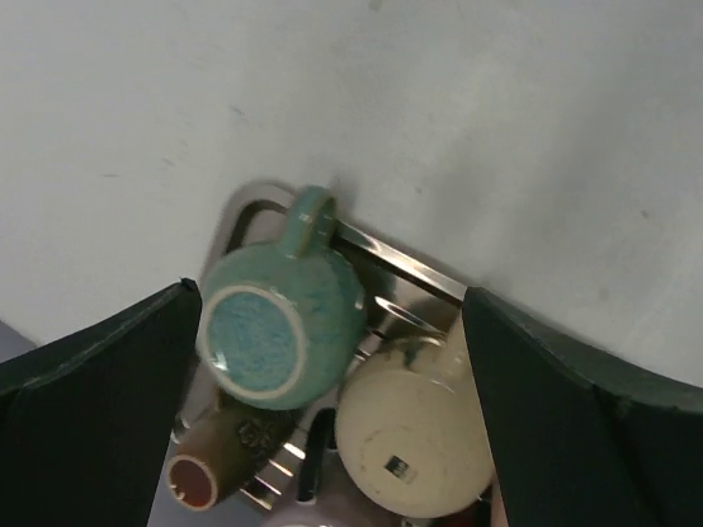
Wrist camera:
**Is a small cleared corner of the counter enough for the handle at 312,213 if it's enough for the teal mug at 281,329?**
yes

**Taking the top-left corner as the origin, which would have the minimum y pixel coordinate, the handle or the teal mug at 281,329?**
the handle

**Is this statement false or true: the teal mug at 281,329 is larger than the handle in real life?**
true

